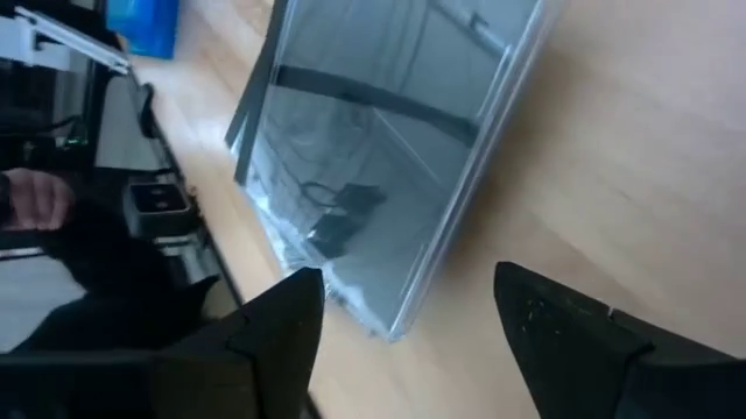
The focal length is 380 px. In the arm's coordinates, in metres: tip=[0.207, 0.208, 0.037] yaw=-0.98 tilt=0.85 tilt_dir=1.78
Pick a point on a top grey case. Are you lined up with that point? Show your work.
Top grey case: pixel (385, 151)
Spot straight below the gripper: (486, 257)
Error right in the picture ≈ -0.036 m
Error up in the picture ≈ 0.040 m
Picture right, in the arm's axes = (cos(yaw), sin(yaw)) = (cos(-0.98), sin(-0.98)) = (0.557, -0.830)
Picture up, in the arm's axes = (-sin(yaw), cos(yaw)) = (0.830, 0.557)
Move = error right · picture right + error up · picture up = -0.036 · (0.557, -0.830) + 0.040 · (0.830, 0.557) = (0.013, 0.052) m
Target = tip + move = (0.207, 0.208) + (0.013, 0.052) = (0.220, 0.260) m
Distance to move = √(0.013² + 0.052²) = 0.054 m
Lined up (within 0.02 m)? 0.054 ≥ 0.02, so no
